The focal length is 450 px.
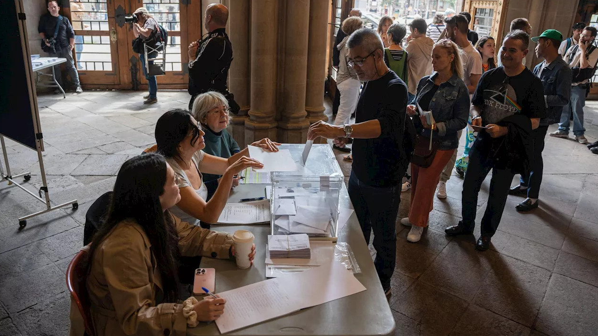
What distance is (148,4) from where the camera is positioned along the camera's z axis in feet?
28.4

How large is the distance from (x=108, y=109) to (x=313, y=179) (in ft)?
21.3

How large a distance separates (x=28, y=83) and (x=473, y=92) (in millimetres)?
4014

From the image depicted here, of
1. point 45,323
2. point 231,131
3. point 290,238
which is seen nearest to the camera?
point 290,238

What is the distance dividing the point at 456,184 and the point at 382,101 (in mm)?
2974

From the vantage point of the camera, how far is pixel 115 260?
1.53 meters

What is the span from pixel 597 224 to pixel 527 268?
1.38 metres

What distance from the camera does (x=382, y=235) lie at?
269 centimetres

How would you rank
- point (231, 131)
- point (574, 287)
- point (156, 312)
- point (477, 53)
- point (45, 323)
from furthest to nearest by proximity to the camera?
point (231, 131) > point (477, 53) > point (574, 287) > point (45, 323) > point (156, 312)

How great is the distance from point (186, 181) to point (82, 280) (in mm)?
721

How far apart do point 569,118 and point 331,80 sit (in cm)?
397

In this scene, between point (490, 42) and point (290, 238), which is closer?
point (290, 238)

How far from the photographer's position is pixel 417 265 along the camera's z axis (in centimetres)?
336

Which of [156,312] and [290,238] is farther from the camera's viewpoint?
[290,238]

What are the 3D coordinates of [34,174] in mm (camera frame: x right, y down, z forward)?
(-2907, 73, 4888)

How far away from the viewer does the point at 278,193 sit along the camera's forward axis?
2.32m

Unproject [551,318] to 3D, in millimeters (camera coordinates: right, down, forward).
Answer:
(1601, 956, 2825)

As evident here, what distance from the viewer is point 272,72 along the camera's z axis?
4875mm

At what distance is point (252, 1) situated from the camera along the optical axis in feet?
15.3

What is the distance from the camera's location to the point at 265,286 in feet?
5.77

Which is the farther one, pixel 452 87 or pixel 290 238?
pixel 452 87

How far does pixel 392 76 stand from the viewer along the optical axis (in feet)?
7.83

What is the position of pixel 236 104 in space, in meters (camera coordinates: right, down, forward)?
(-0.63, -0.64, 4.50)
